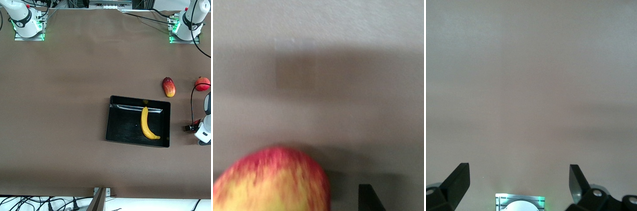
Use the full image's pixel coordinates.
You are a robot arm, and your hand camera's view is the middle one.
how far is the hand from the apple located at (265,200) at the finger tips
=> 6.6 cm
